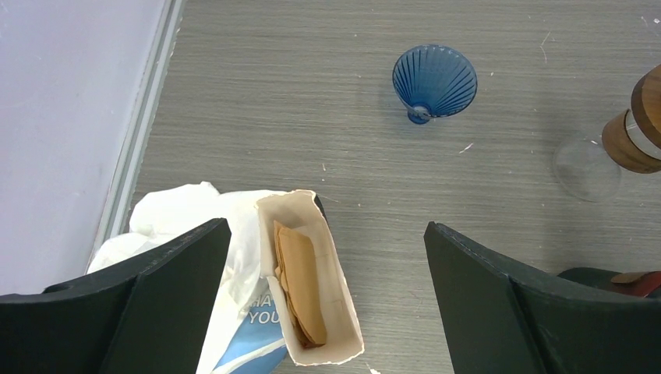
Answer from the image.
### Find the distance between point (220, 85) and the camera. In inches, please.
Close to 18.8 in.

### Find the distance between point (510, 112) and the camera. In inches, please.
Close to 17.6 in.

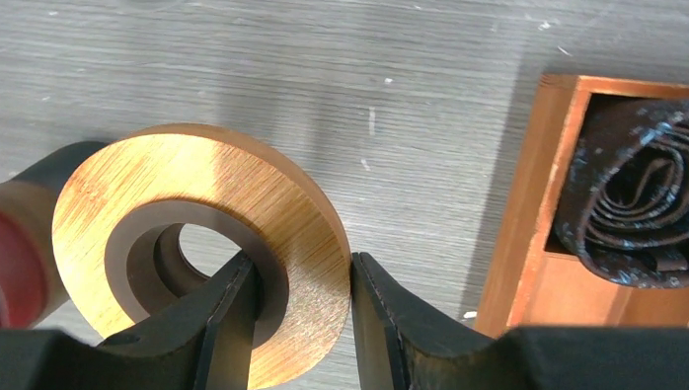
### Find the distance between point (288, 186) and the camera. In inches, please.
Close to 4.6 in.

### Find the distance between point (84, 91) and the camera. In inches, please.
Close to 10.3 in.

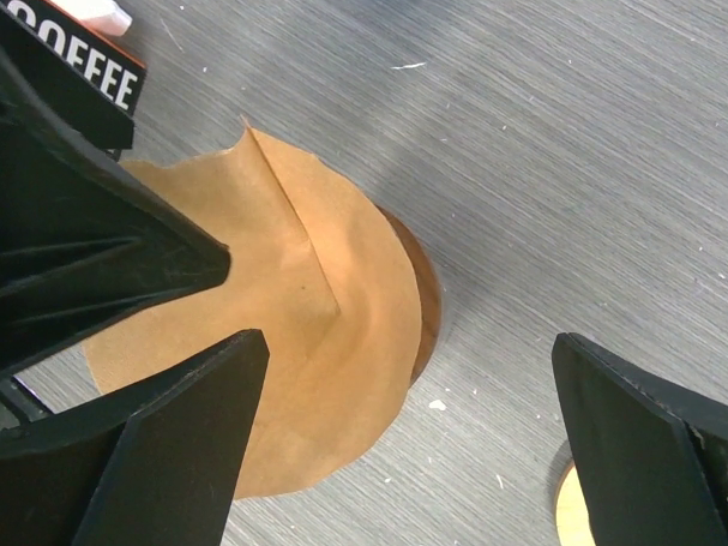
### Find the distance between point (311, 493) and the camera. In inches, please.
Close to 14.5 in.

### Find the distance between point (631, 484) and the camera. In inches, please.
Close to 3.7 in.

